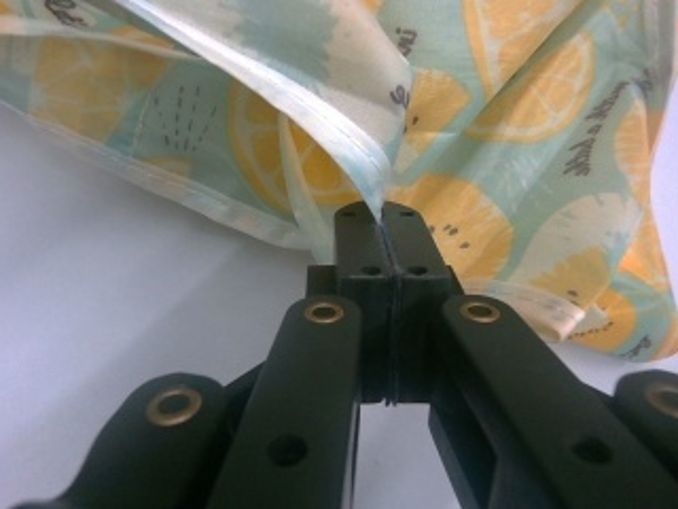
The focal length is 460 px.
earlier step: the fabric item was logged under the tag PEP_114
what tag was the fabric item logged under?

PEP_114

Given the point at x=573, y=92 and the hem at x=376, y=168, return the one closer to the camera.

The hem at x=376, y=168.

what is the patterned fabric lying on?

it's lying on a plain, pale surface.

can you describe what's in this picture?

a black gripper is pinching the edge of a fruit-patterned piece of fabric over a pale surface.

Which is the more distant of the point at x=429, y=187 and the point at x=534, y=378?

The point at x=429, y=187.

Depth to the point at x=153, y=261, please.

139 mm.

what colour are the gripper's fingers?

black

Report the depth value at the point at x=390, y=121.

121 mm.

